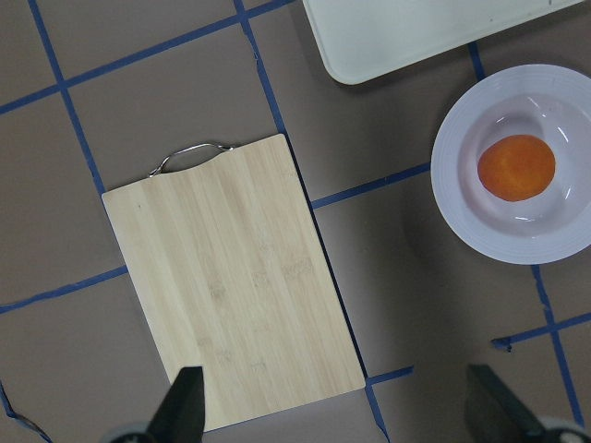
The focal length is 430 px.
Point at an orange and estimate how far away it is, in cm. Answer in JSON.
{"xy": [515, 168], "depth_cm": 45.2}
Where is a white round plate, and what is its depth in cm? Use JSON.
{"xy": [540, 101], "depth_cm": 47.9}
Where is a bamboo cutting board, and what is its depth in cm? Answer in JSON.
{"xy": [218, 237], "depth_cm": 53.4}
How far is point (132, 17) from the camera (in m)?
0.52
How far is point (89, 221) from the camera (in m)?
0.55
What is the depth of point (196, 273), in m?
0.54
